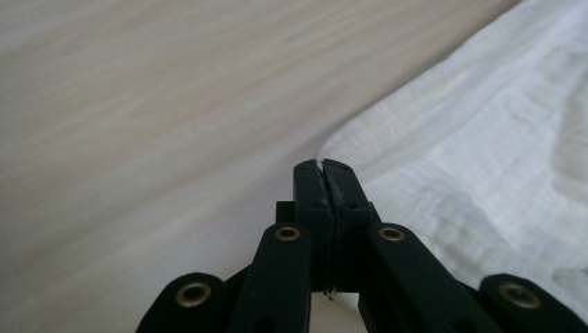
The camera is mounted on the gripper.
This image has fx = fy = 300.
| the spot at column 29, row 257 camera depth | 13 centimetres. |
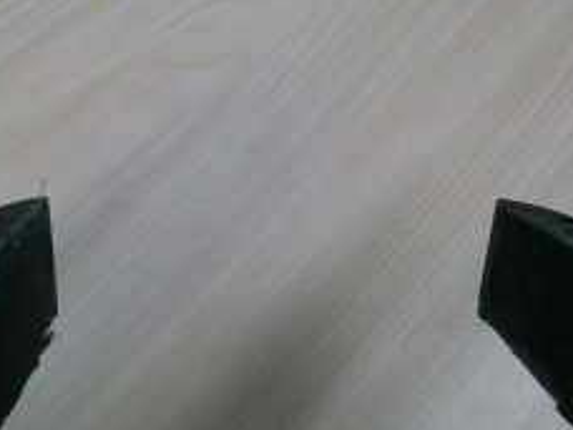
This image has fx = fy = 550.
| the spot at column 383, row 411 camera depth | 14 centimetres. |
